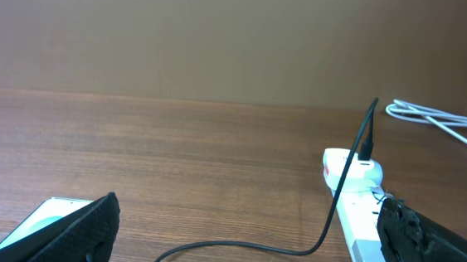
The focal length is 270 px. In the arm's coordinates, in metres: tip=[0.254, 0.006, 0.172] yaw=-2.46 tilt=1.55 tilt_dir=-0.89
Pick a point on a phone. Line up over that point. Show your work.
Phone: pixel (57, 207)
Where the gripper would land: below the image
Offset right in the image ≈ -0.219 m
Offset up in the image ≈ 0.162 m
Image right, in the arm's axes = (cos(yaw), sin(yaw)) = (cos(-2.46), sin(-2.46)) = (-0.777, -0.630)
Image up, in the arm's axes = (-sin(yaw), cos(yaw)) = (0.630, -0.777)
Move = offset right · image right + offset up · image up = -0.219 · (-0.777, -0.630) + 0.162 · (0.630, -0.777) = (0.272, 0.012) m
Goal = tip + move = (0.254, 0.006) + (0.272, 0.012) = (0.526, 0.018) m
Length of the move = √(0.272² + 0.012²) = 0.272 m
Lined up to begin with (within 0.02 m)? 0.272 ≥ 0.02, so no
